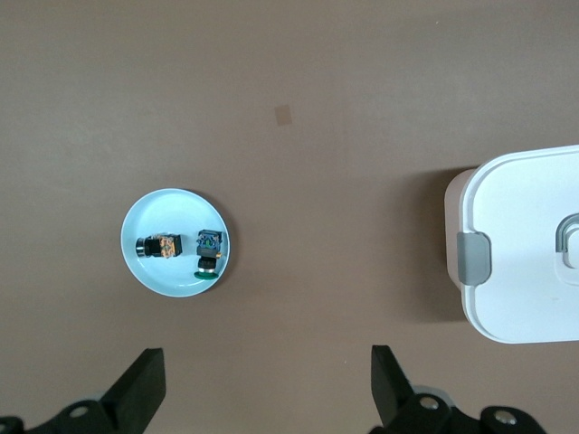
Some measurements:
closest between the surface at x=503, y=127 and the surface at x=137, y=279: surface at x=503, y=127
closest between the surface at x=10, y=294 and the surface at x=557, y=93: surface at x=557, y=93
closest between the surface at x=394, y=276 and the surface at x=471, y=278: surface at x=471, y=278
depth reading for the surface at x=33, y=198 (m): 0.601
